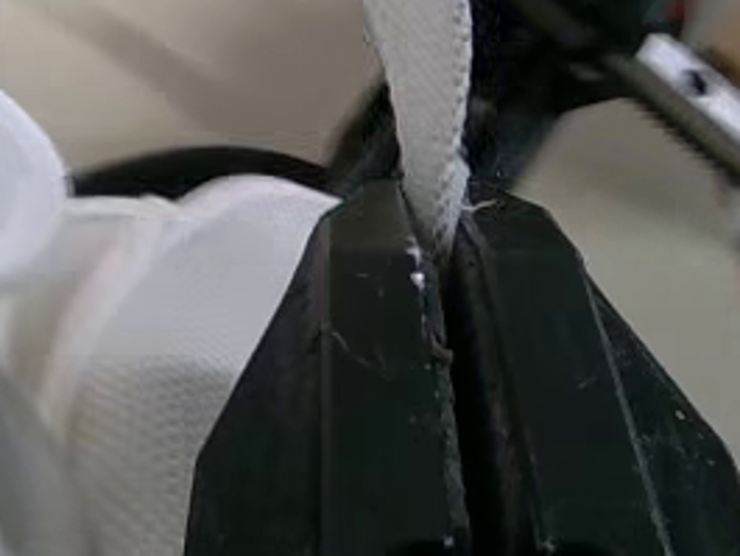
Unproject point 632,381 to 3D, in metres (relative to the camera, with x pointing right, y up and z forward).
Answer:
(0.016, -0.006, 0.070)

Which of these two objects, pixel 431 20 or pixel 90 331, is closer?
pixel 431 20

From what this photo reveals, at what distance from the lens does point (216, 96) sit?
24.0 cm

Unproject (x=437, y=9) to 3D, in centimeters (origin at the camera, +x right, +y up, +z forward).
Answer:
(0.5, 2.0, 7.9)

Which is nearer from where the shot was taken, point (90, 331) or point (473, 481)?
point (473, 481)

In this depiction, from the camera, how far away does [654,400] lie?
70 millimetres

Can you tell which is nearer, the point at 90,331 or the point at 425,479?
the point at 425,479

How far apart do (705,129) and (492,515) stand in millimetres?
148

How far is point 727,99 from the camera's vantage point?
0.652ft

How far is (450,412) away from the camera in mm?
66

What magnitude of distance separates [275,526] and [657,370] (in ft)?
0.09

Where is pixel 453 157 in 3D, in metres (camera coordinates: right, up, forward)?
(0.006, 0.009, 0.082)

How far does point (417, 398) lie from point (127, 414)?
3.7 cm

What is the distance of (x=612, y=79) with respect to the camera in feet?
0.65

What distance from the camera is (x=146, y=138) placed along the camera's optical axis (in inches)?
8.68

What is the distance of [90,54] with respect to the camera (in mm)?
226

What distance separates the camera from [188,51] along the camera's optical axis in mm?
244

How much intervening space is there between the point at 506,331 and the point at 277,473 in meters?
0.02

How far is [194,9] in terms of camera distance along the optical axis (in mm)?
254
